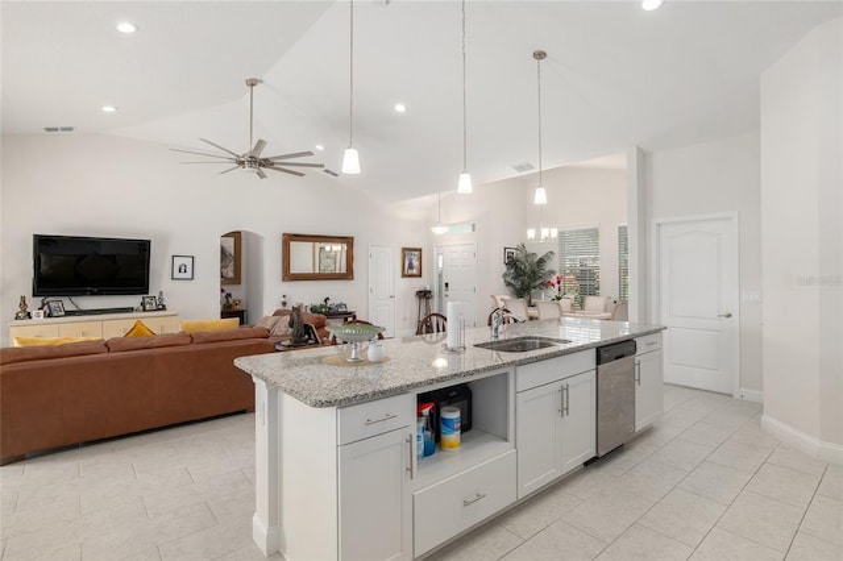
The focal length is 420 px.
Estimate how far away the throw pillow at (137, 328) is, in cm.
422.3
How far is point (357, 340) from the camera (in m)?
2.162
